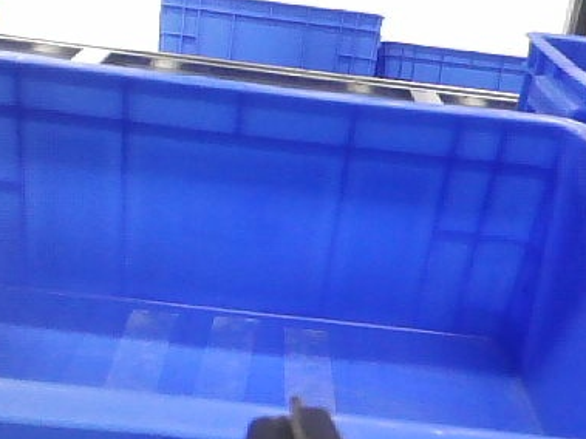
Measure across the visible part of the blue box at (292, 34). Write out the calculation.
True size ~ 41.9 cm
Endpoints: (161, 19), (377, 45)
Size in the image = sqrt((377 - 161)**2 + (45 - 19)**2) = 218 px
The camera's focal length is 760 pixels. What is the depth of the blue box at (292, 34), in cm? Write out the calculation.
Distance = focal length * true size / size in the image = 760 * 41.9 / 218 = 146.1 cm
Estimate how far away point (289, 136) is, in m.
0.468
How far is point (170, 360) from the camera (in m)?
0.474
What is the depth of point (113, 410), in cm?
18.5
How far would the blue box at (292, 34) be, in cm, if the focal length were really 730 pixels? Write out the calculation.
Distance = focal length * true size / size in the image = 730 * 41.9 / 218 = 140.3 cm
